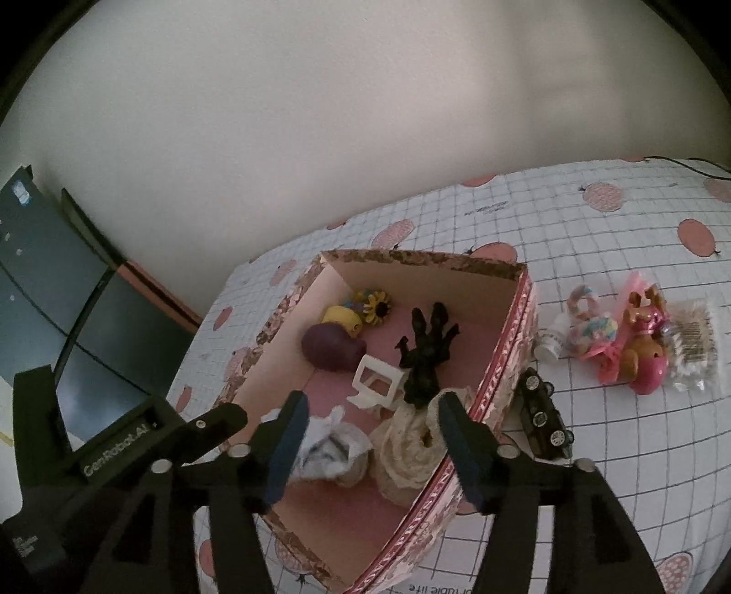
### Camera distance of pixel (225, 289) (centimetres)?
roughly 71.4 centimeters

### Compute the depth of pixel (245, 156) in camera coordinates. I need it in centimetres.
roughly 50.8 centimeters

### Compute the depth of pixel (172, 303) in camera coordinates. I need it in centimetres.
roughly 119.7 centimeters

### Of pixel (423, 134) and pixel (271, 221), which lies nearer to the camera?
pixel (423, 134)

